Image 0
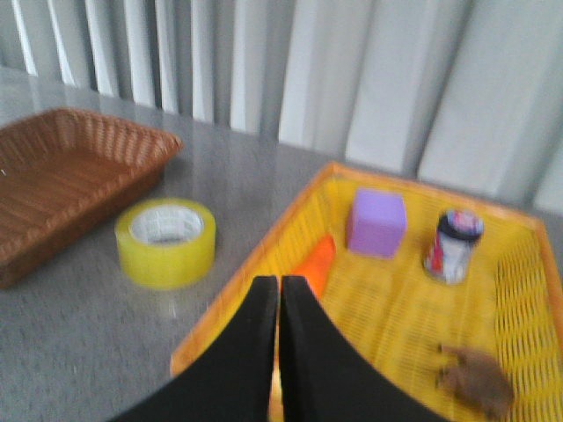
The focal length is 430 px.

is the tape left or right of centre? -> left
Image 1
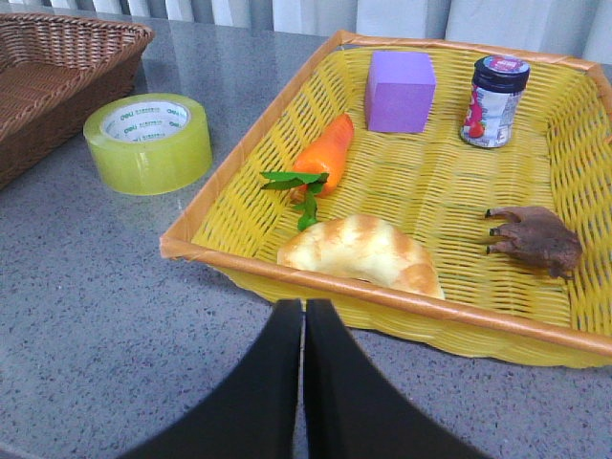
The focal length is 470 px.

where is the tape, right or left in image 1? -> left
